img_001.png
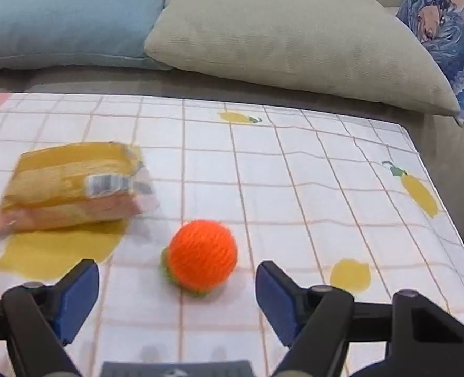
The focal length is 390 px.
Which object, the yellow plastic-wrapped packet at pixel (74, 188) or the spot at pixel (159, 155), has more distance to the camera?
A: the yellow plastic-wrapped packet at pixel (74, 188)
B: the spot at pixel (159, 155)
B
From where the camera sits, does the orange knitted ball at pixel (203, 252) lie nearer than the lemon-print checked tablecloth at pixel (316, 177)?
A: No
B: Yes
B
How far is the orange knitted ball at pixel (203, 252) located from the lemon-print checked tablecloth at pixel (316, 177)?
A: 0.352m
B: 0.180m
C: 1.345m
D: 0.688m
B
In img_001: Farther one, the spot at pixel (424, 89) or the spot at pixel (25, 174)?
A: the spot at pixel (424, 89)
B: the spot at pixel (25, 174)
A
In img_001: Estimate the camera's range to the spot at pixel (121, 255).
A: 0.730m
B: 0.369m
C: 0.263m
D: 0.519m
C
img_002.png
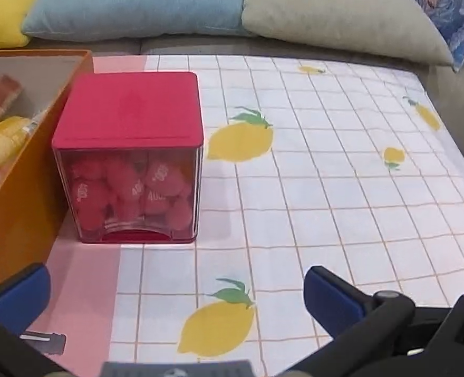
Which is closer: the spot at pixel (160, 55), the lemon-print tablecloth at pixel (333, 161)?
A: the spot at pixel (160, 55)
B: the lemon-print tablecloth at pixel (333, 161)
B
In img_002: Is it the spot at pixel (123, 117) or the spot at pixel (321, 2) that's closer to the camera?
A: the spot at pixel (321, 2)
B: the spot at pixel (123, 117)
B
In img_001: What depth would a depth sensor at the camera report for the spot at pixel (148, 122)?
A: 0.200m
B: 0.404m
B
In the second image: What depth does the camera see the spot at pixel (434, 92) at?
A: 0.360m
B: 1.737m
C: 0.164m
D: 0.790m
D
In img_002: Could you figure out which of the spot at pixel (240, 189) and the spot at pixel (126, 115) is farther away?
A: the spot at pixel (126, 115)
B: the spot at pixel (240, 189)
B
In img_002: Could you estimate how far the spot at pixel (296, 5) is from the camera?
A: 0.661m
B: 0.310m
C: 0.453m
A
